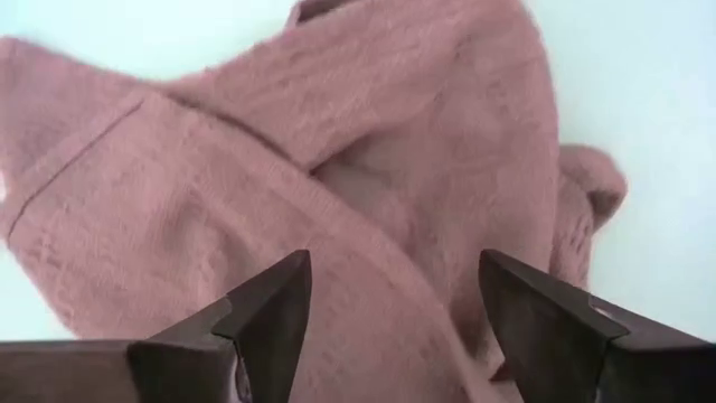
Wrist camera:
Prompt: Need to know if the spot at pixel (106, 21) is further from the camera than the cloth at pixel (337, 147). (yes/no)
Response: yes

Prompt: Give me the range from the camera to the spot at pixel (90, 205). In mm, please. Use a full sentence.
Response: The camera sees the spot at pixel (90, 205) at a depth of 153 millimetres.

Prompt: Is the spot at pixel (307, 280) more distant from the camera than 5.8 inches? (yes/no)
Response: no

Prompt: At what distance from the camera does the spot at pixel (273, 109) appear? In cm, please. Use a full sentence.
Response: The spot at pixel (273, 109) appears at a camera distance of 14.8 centimetres.

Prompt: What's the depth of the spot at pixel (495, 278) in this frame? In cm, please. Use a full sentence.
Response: In this image, the depth of the spot at pixel (495, 278) is roughly 9.4 centimetres.

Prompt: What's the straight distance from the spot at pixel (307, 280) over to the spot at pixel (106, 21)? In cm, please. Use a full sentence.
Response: From the spot at pixel (307, 280) to the spot at pixel (106, 21) it is 19.9 centimetres.

